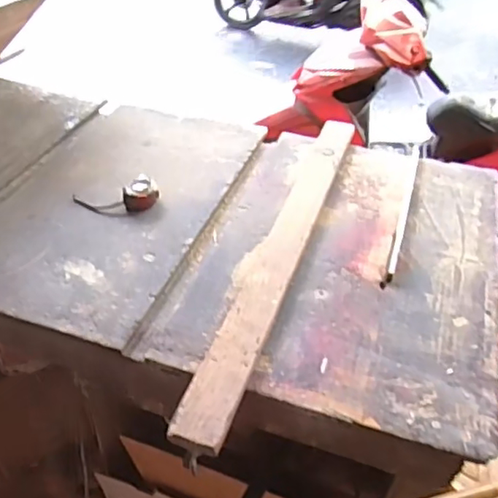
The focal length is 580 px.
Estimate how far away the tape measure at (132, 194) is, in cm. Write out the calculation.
Endpoints: (79, 205), (154, 180)
Real span ≈ 16.8 cm
Span in pixels = sqrt((154 - 79)^2 + (205 - 180)^2) = 79 px
Depth = focal length * real span / span in pixels = 580 * 16.8 / 79 = 123.3 cm
